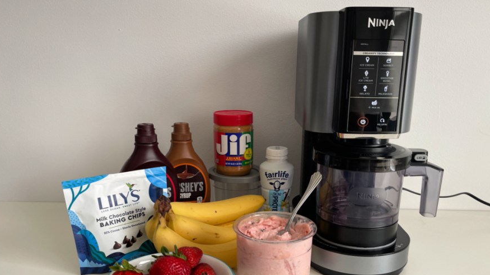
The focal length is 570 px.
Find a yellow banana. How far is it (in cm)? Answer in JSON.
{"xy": [218, 208], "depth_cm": 90.7}
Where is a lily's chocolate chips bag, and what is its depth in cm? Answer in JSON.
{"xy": [112, 215], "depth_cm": 83.5}
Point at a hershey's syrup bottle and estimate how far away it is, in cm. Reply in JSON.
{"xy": [188, 166], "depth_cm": 96.7}
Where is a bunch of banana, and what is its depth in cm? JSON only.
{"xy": [200, 224], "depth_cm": 85.8}
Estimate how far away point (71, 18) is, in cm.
101.1
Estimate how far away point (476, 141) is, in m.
1.064
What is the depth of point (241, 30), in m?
1.014
